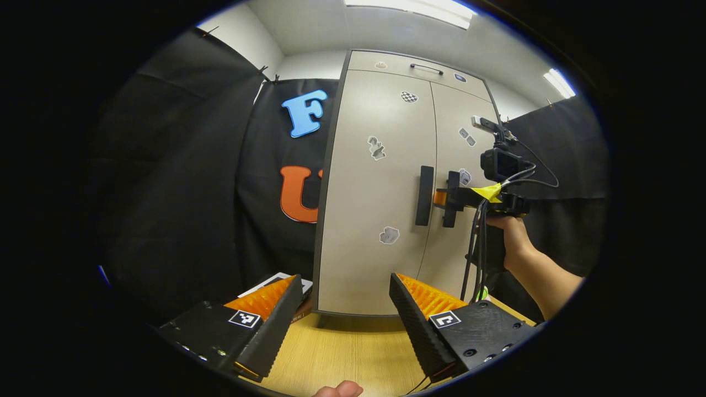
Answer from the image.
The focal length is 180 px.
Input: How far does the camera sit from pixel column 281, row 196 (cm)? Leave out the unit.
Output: 77.3
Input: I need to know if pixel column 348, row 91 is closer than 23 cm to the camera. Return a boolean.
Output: False
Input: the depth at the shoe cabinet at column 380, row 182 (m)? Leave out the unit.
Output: 0.375
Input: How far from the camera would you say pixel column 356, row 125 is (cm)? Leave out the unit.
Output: 36.9
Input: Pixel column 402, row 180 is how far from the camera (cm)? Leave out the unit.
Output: 37.4
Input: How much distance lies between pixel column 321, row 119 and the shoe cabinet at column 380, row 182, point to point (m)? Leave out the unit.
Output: 0.635
